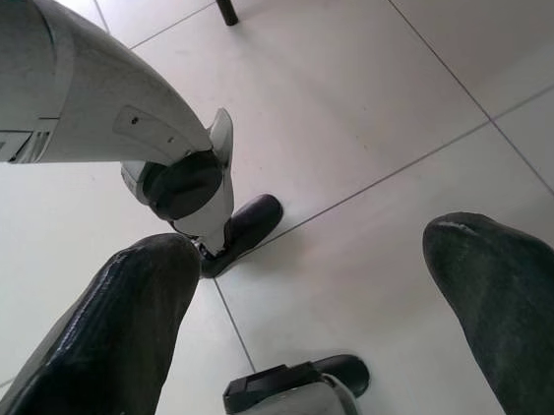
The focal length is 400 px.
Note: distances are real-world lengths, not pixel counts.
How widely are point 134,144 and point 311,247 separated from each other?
449mm

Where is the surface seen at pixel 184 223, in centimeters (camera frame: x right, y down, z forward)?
(-9.8, 1.6, 41.8)

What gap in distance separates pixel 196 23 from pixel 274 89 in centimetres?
26.0

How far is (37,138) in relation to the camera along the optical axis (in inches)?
8.64

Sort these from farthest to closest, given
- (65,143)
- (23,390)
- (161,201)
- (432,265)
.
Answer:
(161,201) → (65,143) → (432,265) → (23,390)

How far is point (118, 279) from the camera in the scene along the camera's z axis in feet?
0.23

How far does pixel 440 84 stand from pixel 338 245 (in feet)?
1.24

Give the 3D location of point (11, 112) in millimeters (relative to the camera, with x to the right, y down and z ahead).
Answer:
(-134, -48, 197)

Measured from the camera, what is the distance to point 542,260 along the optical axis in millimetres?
69

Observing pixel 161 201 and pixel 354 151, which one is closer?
pixel 161 201

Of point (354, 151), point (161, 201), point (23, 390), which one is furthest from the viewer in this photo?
point (354, 151)

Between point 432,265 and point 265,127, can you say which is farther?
point 265,127

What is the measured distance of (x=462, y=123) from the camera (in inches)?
28.18

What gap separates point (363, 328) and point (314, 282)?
0.352ft

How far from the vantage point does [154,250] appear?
0.08 m

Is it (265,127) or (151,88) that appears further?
(265,127)

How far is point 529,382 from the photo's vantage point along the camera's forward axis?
0.07 metres

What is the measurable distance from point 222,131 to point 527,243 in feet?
1.20

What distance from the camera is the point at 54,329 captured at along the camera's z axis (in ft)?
0.21

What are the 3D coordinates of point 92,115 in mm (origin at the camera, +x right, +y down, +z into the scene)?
(-111, -56, 236)

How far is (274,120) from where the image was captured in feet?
2.56

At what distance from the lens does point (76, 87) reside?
0.22 meters

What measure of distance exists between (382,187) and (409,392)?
0.34 metres
